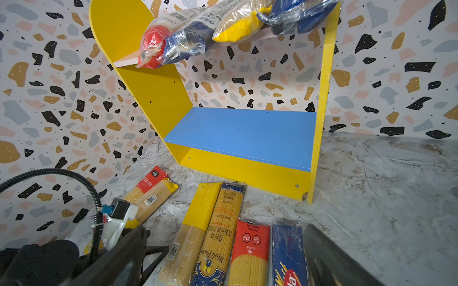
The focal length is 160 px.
1. If motion from the blue Barilla pack seen at column 290, row 269's position to the red-ended pack seen at column 164, row 25's position continued one more equal step, would it end up to the left or right of the red-ended pack seen at column 164, row 25?
[A] right
[B] left
B
2. Suppose this picture is shown in an ordinary, unmirrored preview. Does the red-ended pack seen at column 164, row 25 appear on the left or right side of the blue Barilla pack seen at column 290, row 269?
[A] left
[B] right
A
